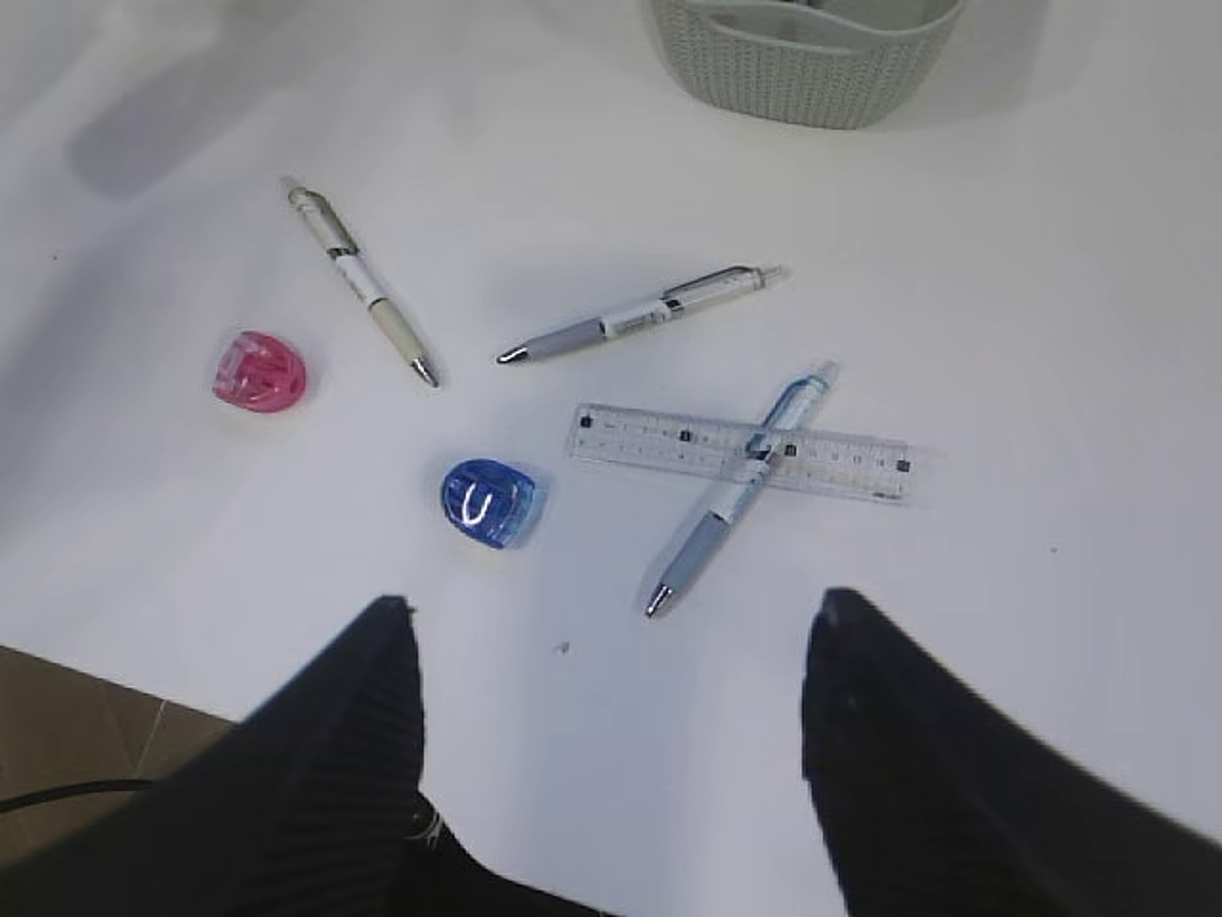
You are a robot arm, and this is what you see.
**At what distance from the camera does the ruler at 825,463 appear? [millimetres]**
435 mm

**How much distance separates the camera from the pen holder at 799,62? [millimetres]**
434 mm

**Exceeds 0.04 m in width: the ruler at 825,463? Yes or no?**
no

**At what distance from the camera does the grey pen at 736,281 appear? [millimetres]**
464 mm

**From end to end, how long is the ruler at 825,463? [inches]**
6.3 in

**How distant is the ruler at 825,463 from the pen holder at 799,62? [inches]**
7.3 in

